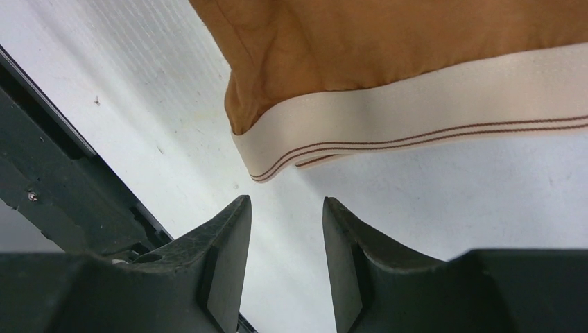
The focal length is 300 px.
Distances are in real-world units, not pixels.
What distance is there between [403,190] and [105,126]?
0.659 ft

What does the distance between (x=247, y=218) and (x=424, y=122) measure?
0.095 metres

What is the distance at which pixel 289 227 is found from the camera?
213 millimetres

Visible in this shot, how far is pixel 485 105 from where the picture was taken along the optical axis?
0.132 metres

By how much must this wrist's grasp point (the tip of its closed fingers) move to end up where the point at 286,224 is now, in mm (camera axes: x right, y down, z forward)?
(-1, 23, 62)

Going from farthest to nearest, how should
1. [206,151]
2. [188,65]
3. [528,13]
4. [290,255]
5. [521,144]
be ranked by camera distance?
1. [290,255]
2. [206,151]
3. [188,65]
4. [521,144]
5. [528,13]

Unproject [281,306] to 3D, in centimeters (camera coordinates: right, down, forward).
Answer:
(-0.9, 12.7, 27.1)

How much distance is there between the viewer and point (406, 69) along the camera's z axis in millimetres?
136

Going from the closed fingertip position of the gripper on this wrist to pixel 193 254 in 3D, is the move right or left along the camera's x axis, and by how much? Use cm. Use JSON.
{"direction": "left", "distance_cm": 2.2}

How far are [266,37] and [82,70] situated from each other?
0.128 m

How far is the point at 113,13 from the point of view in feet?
0.521

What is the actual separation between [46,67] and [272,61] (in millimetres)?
157

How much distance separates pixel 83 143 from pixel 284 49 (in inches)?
7.36

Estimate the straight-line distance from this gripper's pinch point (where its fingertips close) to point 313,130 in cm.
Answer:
4.0

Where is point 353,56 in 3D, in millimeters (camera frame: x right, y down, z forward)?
(28, -50, 137)

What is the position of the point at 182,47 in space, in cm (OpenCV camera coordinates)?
(-5.8, -6.3, 15.9)

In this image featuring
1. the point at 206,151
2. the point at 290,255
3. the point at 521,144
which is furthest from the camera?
the point at 290,255

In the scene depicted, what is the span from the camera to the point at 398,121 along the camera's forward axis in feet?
0.486

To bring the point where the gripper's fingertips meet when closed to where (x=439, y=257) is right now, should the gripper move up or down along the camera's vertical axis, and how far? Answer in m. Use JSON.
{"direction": "down", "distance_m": 0.040}

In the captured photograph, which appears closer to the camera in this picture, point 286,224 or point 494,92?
point 494,92

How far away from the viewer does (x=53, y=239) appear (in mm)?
314

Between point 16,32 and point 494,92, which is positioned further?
point 16,32

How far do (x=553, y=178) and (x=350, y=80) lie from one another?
0.110m

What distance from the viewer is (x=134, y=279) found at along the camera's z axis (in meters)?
0.043

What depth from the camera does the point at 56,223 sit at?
29.3 cm

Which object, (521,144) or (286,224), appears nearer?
(521,144)

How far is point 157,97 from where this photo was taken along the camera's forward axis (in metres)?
0.181
